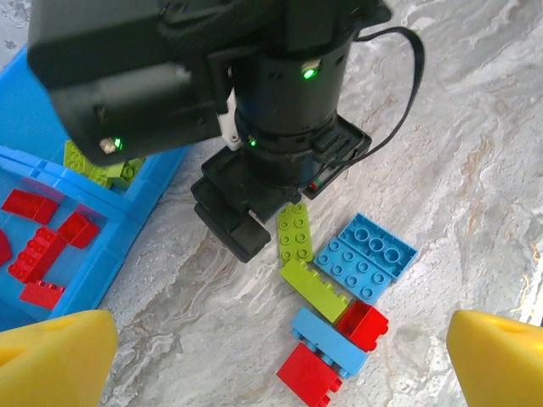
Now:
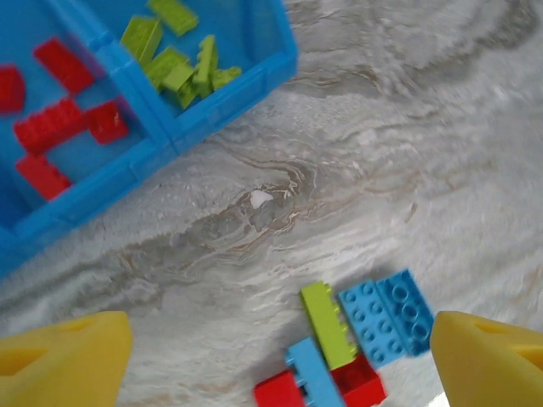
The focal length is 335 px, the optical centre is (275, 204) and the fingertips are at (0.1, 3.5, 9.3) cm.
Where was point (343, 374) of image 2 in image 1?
[346, 322]
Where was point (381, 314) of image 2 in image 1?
[354, 259]
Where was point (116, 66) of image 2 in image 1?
[56, 180]
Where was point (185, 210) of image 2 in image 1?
[168, 264]
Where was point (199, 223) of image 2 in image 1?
[183, 267]
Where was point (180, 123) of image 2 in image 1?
[128, 197]
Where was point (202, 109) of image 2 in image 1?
[140, 178]
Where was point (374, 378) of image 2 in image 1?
[368, 310]
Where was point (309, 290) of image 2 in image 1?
[286, 270]
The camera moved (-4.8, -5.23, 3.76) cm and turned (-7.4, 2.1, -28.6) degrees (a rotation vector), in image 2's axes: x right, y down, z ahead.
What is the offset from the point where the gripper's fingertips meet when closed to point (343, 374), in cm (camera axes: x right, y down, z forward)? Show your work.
Match in image 1: (346, 322)
Lens distortion: small
Corrected for the turn = (346, 322) rotated by (7.4, -2.1, 28.6) degrees = (279, 292)
Parallax in y = 292 - 374 = -82 px
Pixels from centre = 292 - 204 = 88 px
Depth = (focal length * move down - pixels from centre * move ahead) / parallax = (335 * (-5.23) - 88 * 3.76) / (-82) = (-1752.05 - 330.88) / (-82) = -2082.93 / (-82) = 25.4 cm
Right of the camera = (x - centre x) * depth / focal length = (343 - 275) * 25.4 / 335 = 5.2 cm
Down from the camera = (y - centre y) * depth / focal length = (374 - 204) * 25.4 / 335 = 12.9 cm
Offset = (right, down, depth) - fingertips = (5.2, 12.9, 25.4) - (0.1, 3.5, 9.3) = (5.1, 9.4, 16.1) cm
Between the fingers? no
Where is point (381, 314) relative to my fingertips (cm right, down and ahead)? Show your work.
Match in image 1: (354, 259)
Lens distortion: small
Corrected for the turn = (354, 259) rotated by (7.4, -2.1, 28.6) degrees = (316, 244)
Parallax in y = 244 - 314 = -70 px
Pixels from centre = 244 - 204 = 40 px
Depth = (focal length * move down - pixels from centre * move ahead) / parallax = (335 * (-5.23) - 40 * 3.76) / (-70) = (-1752.05 - 150.4) / (-70) = -1902.45 / (-70) = 27.2 cm
Right of the camera = (x - centre x) * depth / focal length = (381 - 275) * 27.2 / 335 = 8.6 cm
Down from the camera = (y - centre y) * depth / focal length = (314 - 204) * 27.2 / 335 = 8.9 cm
Offset = (right, down, depth) - fingertips = (8.6, 8.9, 27.2) - (0.1, 3.5, 9.3) = (8.5, 5.4, 17.9) cm
Between the fingers? no
